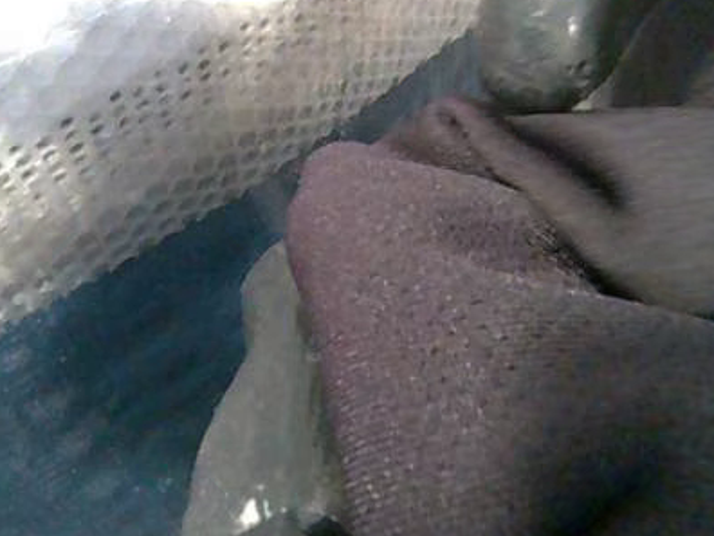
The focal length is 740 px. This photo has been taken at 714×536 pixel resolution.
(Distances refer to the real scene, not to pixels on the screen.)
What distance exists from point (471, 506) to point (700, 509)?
17 millimetres

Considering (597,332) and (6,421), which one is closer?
(597,332)

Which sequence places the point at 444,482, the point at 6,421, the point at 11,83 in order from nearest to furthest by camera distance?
the point at 444,482, the point at 11,83, the point at 6,421

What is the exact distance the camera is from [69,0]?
0.504ft

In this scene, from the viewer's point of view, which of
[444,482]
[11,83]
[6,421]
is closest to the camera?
[444,482]

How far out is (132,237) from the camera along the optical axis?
224 millimetres

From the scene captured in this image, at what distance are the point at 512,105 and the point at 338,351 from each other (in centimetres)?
4.3

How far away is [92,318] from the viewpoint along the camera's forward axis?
236 millimetres

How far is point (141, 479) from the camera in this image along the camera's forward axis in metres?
0.290

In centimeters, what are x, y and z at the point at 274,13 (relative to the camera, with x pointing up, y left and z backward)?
(7.2, 2.3, -20.0)

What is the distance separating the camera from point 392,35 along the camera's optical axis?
0.252 metres

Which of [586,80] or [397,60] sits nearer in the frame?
[586,80]

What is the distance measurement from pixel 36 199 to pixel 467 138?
14.0 cm

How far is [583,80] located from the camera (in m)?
0.083

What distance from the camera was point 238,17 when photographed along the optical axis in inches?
7.51

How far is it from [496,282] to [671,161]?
0.025 meters

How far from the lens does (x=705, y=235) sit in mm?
68

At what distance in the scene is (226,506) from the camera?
64mm

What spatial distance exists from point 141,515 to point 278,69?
7.53 inches

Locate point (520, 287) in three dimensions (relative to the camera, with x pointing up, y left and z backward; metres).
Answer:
(-0.002, -0.014, -0.063)

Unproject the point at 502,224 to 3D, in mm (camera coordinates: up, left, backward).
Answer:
(4, -14, -73)

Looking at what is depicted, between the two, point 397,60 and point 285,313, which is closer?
point 285,313
